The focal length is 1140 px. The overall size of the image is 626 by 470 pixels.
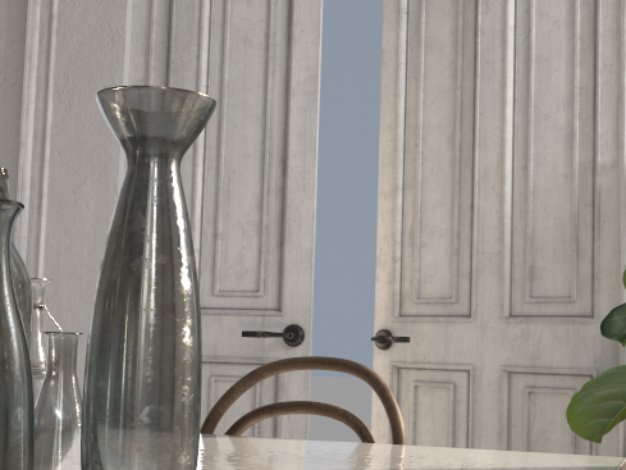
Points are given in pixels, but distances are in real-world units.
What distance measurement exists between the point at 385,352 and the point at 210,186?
920 mm

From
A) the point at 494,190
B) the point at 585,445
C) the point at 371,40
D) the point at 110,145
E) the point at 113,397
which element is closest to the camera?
the point at 113,397

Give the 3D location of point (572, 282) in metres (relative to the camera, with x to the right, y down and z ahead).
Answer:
(0.88, 0.16, 3.85)

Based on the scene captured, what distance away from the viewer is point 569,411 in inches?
137

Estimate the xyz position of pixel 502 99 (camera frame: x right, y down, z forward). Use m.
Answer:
(0.69, -0.49, 4.10)

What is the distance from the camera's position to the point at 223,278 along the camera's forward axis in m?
4.21

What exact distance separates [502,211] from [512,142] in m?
0.25

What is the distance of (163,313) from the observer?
1.03 meters

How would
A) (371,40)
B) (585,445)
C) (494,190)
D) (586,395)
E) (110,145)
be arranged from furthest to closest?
1. (371,40)
2. (110,145)
3. (494,190)
4. (585,445)
5. (586,395)

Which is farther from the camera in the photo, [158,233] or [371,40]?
[371,40]

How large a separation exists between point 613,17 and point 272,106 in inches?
49.6

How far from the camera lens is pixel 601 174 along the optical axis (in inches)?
150

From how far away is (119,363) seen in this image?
3.34ft

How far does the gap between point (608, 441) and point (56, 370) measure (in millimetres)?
2887

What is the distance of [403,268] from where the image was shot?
14.3ft

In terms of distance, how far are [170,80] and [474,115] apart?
45.5 inches

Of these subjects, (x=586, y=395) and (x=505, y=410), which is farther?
(x=505, y=410)

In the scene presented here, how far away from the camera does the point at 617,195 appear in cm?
376

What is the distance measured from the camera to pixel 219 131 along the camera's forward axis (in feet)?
14.0

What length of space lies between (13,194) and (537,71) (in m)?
2.07

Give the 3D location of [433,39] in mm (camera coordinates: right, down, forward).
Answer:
(463, -752, 4364)

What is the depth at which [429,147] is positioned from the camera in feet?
14.2

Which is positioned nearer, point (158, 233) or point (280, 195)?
point (158, 233)
